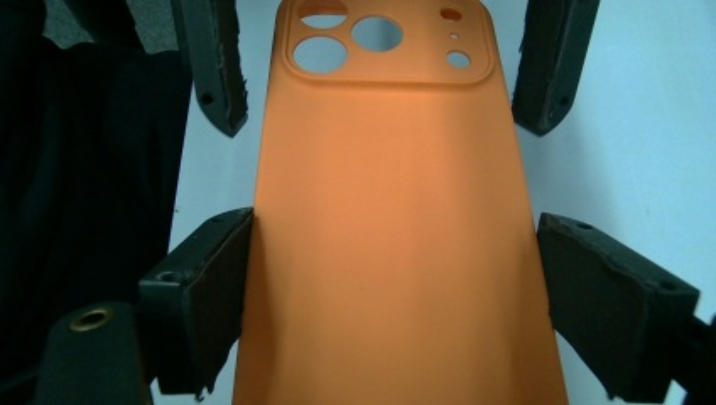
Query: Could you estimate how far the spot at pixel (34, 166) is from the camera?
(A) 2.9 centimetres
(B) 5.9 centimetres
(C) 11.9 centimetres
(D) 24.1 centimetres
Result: (D) 24.1 centimetres
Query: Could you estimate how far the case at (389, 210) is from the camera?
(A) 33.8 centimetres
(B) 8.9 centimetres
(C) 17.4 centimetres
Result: (B) 8.9 centimetres
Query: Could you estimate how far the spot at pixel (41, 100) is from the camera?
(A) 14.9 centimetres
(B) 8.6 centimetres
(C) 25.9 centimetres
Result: (C) 25.9 centimetres
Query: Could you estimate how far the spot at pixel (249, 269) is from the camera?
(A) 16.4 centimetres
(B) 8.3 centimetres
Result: (B) 8.3 centimetres
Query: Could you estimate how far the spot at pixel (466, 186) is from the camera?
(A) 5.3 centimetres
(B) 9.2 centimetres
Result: (B) 9.2 centimetres
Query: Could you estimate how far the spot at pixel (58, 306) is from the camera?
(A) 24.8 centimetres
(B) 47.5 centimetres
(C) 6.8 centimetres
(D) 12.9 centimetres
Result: (A) 24.8 centimetres
